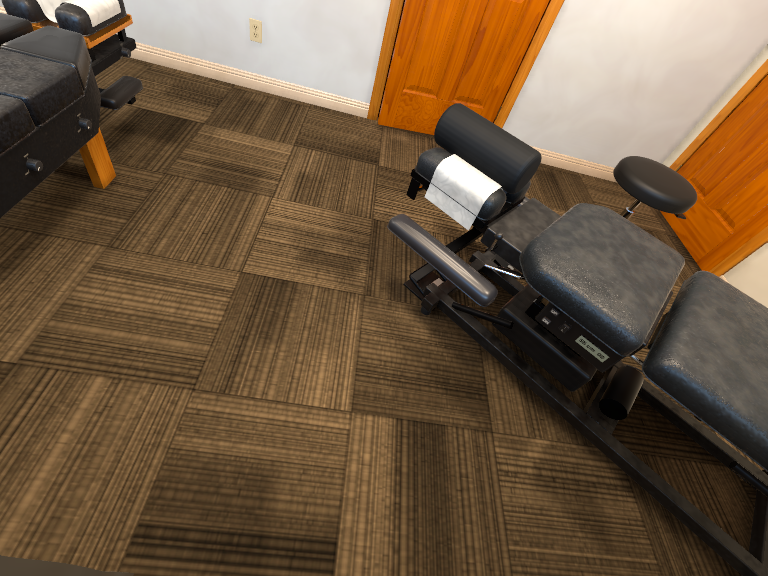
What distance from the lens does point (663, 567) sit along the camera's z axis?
3.726ft

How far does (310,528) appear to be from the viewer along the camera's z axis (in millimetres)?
993

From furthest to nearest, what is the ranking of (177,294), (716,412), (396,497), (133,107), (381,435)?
(133,107), (177,294), (381,435), (396,497), (716,412)

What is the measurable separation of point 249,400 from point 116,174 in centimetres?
123.9

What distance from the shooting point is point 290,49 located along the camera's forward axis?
2264 mm

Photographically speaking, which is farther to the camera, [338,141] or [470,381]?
[338,141]

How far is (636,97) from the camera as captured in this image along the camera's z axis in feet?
7.774

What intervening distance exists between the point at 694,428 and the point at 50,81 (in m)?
2.437

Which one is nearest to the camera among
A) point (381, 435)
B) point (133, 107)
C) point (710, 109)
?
point (381, 435)

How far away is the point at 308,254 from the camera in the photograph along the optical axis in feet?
5.310

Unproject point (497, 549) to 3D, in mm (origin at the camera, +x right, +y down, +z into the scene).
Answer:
(320, 737, 1063)

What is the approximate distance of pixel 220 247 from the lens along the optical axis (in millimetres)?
1530

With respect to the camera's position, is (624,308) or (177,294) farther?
(177,294)

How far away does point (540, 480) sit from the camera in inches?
48.01

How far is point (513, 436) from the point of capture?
129.6 cm

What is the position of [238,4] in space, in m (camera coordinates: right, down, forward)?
(-0.814, -1.585, 2.108)

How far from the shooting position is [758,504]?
129.0 cm

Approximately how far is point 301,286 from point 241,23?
68.36 inches

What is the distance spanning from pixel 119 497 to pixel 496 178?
1398 mm

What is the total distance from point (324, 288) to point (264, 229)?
0.407 meters

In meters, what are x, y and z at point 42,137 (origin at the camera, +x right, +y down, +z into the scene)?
(-1.022, -0.450, 1.128)

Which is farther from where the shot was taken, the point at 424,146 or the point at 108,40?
the point at 424,146

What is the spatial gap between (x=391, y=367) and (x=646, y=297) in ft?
2.676
